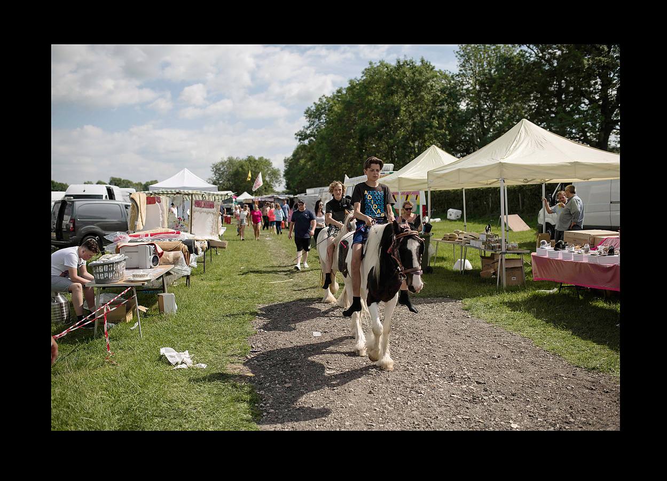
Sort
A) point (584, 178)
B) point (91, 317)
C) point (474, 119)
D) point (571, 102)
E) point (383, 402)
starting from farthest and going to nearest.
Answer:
1. point (474, 119)
2. point (571, 102)
3. point (584, 178)
4. point (91, 317)
5. point (383, 402)

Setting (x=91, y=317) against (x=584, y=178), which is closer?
(x=91, y=317)

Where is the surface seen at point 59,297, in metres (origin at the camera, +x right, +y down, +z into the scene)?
(-4.25, 0.89, 6.64)

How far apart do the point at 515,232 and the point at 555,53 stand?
14.5 metres

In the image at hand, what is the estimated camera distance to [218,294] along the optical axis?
360 inches

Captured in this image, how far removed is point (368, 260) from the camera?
5027mm

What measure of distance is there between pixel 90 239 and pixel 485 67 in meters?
43.6

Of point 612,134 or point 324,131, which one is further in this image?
point 324,131

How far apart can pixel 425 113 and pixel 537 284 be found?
2952cm

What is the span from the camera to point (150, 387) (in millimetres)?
4434

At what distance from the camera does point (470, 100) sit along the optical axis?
128 ft

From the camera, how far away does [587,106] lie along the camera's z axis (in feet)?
86.3

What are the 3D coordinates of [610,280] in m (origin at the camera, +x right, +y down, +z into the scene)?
(4.29, 0.63, 6.64)

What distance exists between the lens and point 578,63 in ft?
82.4

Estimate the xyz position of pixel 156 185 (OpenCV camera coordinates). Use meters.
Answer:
(-6.75, -2.10, 16.28)

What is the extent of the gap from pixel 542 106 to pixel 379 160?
27.8 metres

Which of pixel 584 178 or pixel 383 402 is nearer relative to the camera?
pixel 383 402

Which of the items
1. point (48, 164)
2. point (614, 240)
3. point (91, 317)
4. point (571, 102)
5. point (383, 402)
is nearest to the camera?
point (48, 164)

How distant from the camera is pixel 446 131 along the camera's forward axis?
3647 centimetres

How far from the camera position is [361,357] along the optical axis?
5.47 metres

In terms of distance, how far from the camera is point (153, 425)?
3.69 metres

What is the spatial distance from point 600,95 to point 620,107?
89.7 feet

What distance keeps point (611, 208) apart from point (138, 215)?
1749 cm
